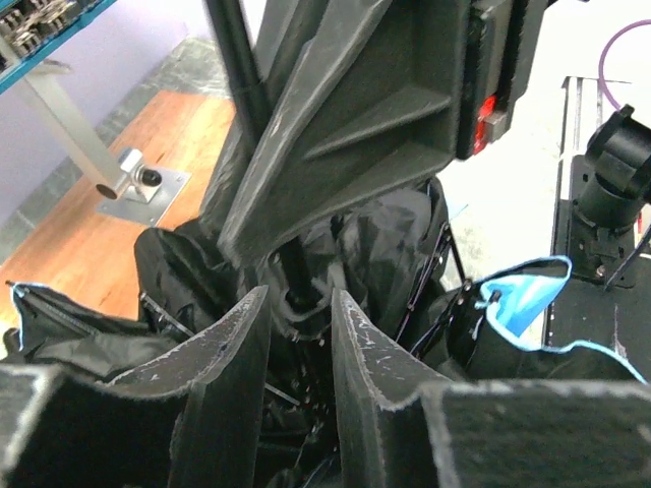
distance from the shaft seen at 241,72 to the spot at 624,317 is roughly 0.499 metres
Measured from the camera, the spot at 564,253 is 0.514 metres away.
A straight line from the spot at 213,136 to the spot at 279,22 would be 0.571 metres long.
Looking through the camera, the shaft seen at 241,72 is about 0.109 metres away.
